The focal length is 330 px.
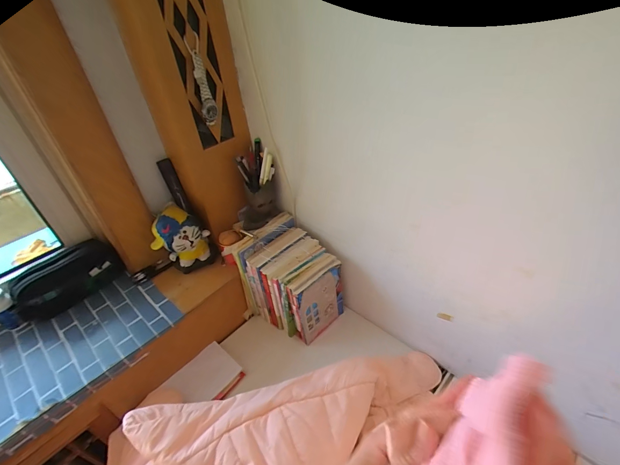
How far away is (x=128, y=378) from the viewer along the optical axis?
730 mm

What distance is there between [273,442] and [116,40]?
86.6cm

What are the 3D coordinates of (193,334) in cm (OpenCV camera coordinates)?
(-30.0, 26.1, 83.5)

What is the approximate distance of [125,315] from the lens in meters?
0.781

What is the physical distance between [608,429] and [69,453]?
3.682 feet

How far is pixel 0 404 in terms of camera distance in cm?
62.5

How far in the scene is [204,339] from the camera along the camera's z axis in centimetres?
87.3

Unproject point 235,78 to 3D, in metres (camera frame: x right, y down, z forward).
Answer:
(-0.177, -0.367, 0.772)

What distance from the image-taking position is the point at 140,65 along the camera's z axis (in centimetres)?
69.6

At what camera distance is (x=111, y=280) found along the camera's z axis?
874 millimetres

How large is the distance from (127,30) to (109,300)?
2.033ft

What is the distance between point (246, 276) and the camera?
865 millimetres

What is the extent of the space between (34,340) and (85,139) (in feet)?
1.562

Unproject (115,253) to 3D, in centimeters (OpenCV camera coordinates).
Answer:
(-51.9, 5.5, 86.9)

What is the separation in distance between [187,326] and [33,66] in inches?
25.63

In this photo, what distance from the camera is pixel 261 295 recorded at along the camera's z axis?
883 millimetres

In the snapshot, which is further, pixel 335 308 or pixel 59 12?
pixel 335 308

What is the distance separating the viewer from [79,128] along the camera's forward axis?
29.75 inches

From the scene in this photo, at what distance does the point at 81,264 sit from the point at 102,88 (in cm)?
41.3

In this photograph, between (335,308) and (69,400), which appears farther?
(335,308)
